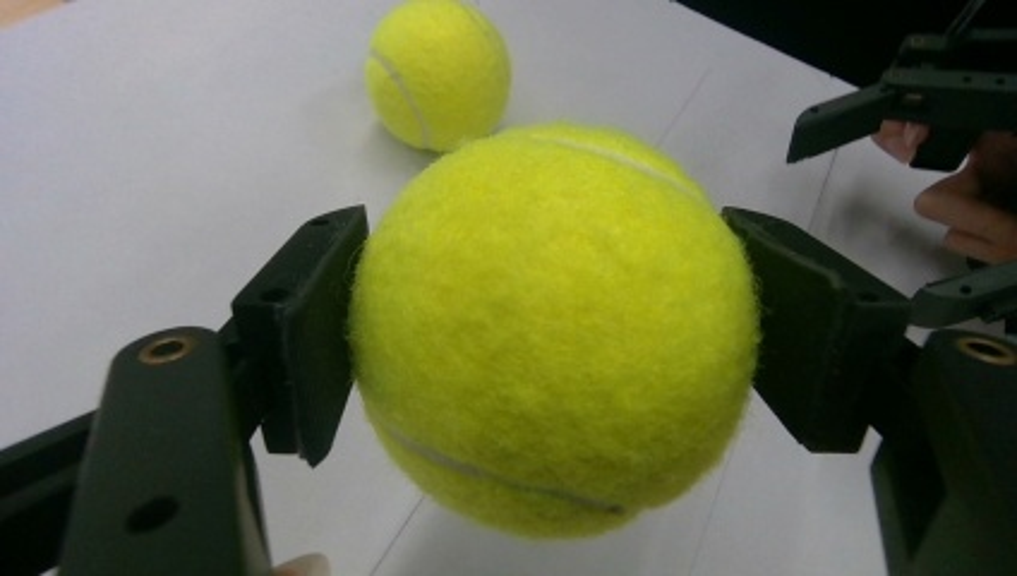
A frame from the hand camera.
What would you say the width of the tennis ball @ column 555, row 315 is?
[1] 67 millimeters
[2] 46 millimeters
1
